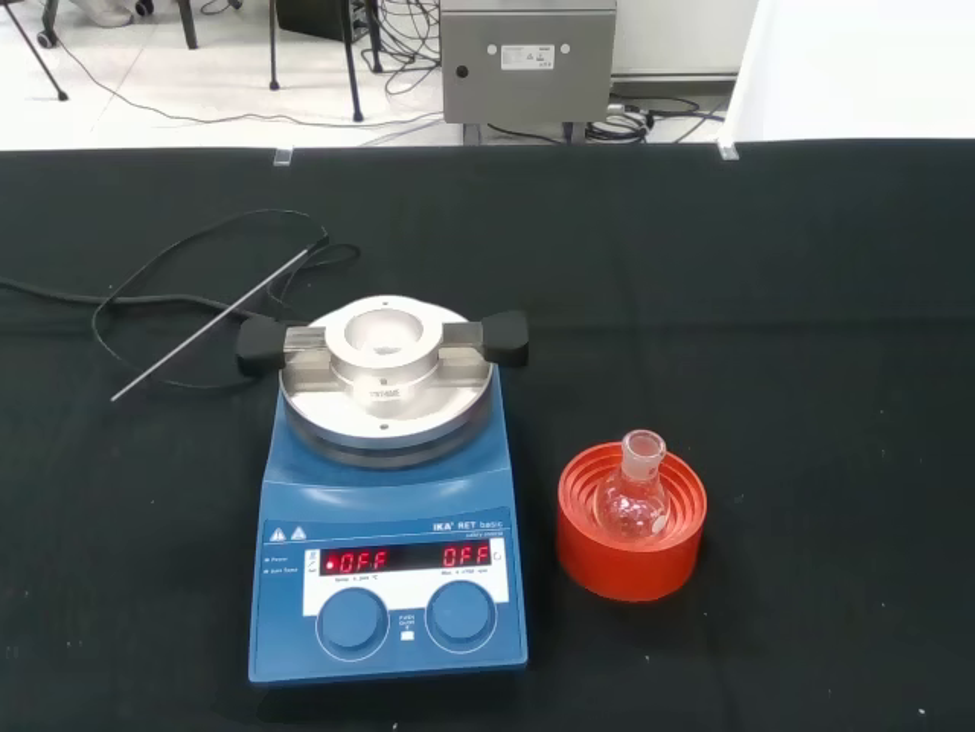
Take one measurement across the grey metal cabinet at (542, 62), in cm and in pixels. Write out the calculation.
True size ≈ 42.3 cm
Opposite edges: (444, 62), (611, 62)
Size in pixels = 611 - 444 = 167 px
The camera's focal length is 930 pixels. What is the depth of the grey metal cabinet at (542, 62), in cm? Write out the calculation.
Depth = focal length * true size / size in pixels = 930 * 42.3 / 167 = 235.6 cm
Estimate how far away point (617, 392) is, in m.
0.742
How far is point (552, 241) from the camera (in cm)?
90.8
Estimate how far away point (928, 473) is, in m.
0.679
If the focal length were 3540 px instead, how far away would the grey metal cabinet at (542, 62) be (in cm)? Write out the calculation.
Depth = focal length * true size / size in pixels = 3540 * 42.3 / 167 = 896.7 cm
